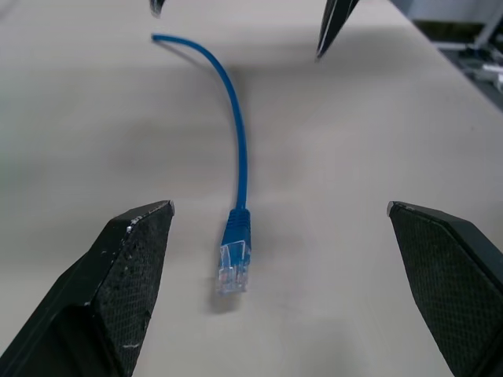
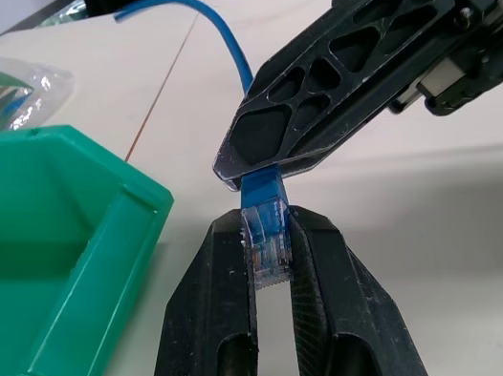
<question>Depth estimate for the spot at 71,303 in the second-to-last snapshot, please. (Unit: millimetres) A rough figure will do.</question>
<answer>Close to 55 millimetres.</answer>
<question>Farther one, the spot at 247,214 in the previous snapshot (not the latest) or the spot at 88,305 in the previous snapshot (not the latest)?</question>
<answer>I think the spot at 247,214 in the previous snapshot (not the latest).</answer>
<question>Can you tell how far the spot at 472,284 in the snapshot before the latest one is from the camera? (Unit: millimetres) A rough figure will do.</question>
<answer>63 millimetres.</answer>
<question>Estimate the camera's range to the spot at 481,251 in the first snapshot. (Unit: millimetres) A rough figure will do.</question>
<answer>The spot at 481,251 in the first snapshot sits about 64 millimetres away.</answer>
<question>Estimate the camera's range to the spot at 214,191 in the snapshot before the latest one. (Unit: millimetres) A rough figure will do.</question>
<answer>Its depth is about 162 millimetres.</answer>
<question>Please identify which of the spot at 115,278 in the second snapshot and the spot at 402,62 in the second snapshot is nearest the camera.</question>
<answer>The spot at 402,62 in the second snapshot, it seems.</answer>
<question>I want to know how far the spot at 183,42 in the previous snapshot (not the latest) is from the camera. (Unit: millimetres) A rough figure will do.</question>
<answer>261 millimetres, roughly.</answer>
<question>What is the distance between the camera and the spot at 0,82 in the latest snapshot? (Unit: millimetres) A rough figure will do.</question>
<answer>About 358 millimetres from the camera.</answer>
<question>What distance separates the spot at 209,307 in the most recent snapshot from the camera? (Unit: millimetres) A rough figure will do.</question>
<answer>The spot at 209,307 in the most recent snapshot sits about 63 millimetres away.</answer>
